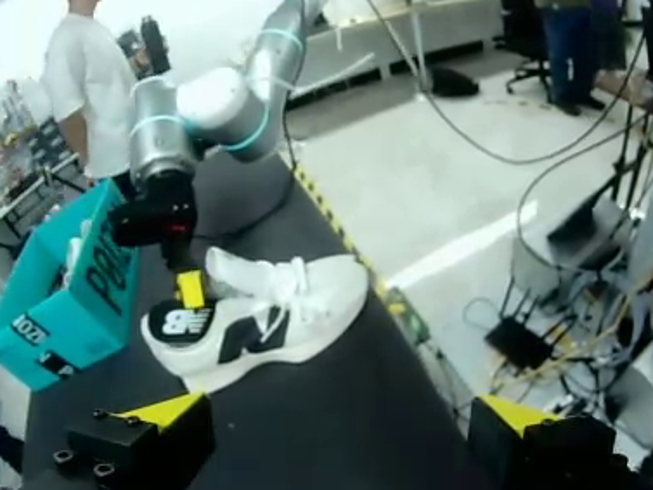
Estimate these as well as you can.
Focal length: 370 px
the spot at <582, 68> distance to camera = 1854 mm
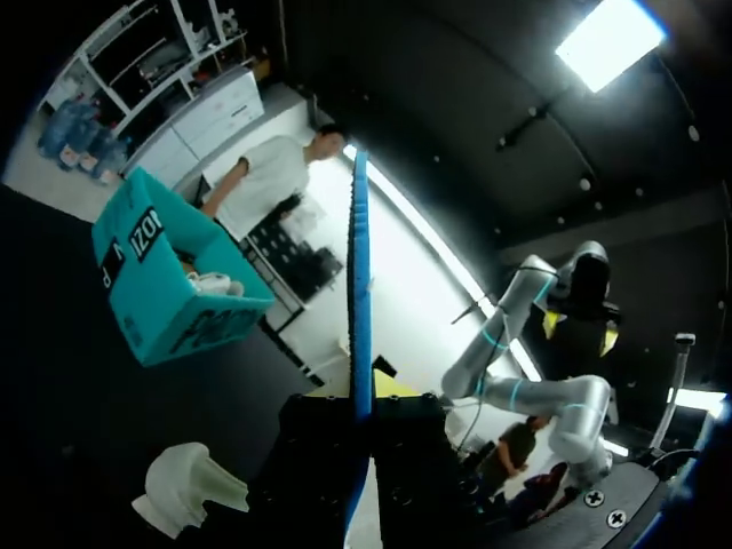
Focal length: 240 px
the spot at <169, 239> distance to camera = 444 mm
